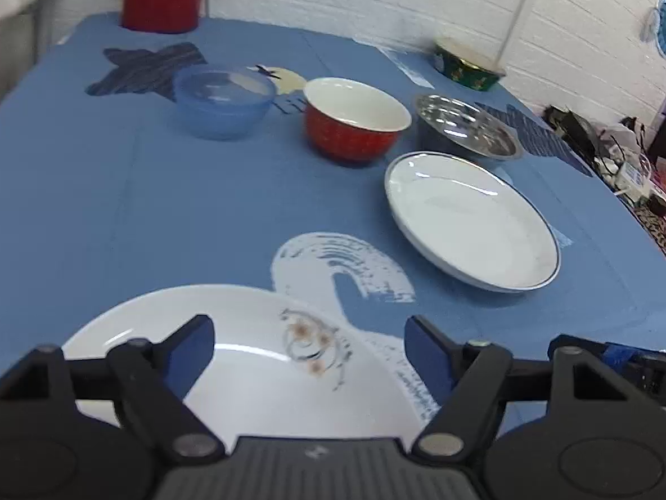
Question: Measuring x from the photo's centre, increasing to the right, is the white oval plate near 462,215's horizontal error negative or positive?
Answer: positive

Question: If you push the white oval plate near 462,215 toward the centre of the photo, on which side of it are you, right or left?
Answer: right

